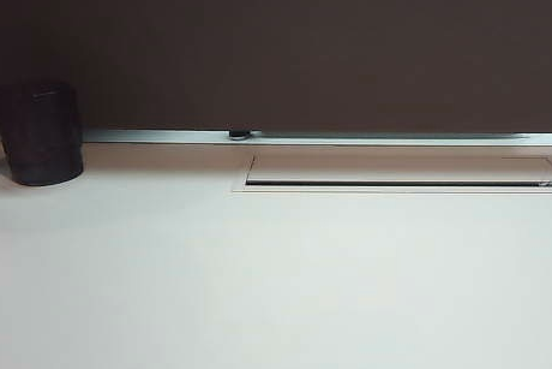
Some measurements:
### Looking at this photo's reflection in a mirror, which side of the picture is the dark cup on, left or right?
Right.

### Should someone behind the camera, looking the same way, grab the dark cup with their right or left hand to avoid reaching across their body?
Left.

